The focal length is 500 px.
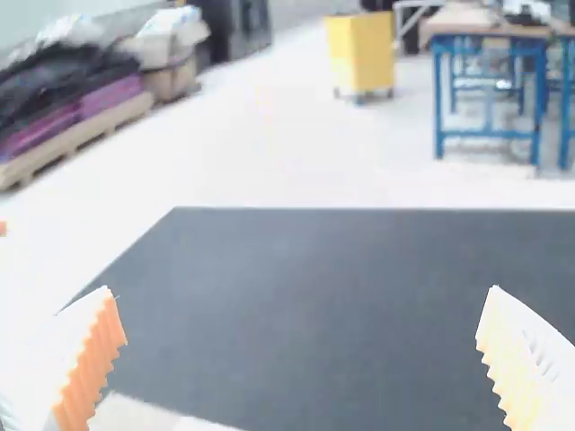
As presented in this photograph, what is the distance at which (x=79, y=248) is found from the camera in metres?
1.077

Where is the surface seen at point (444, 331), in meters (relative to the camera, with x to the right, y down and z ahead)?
(0.201, 0.142, 0.625)

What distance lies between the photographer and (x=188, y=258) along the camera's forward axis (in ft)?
3.077

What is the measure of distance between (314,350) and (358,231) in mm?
346

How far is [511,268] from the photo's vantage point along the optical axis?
72.4 centimetres

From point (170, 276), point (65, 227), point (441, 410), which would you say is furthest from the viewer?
point (65, 227)

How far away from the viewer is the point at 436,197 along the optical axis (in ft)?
3.391

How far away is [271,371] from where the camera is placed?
2.007 feet

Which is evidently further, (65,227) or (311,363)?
(65,227)

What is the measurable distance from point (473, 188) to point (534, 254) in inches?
13.17

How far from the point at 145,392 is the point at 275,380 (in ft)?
0.572

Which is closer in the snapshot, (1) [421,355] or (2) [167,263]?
(1) [421,355]

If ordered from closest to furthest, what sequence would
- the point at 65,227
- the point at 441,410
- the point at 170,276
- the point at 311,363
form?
the point at 441,410 < the point at 311,363 < the point at 170,276 < the point at 65,227

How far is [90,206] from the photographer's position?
53.20 inches

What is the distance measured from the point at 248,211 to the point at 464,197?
47.6 cm

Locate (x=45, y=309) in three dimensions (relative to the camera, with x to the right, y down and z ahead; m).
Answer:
(-0.481, 0.161, 0.833)

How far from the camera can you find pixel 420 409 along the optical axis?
0.509m

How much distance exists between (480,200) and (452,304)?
38.8cm

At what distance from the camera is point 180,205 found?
1228 millimetres

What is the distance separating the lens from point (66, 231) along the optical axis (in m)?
1.197

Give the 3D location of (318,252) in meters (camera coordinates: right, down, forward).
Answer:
(0.043, 0.047, 0.881)

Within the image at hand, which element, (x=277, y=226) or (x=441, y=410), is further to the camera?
(x=277, y=226)

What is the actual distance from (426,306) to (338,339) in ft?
0.456
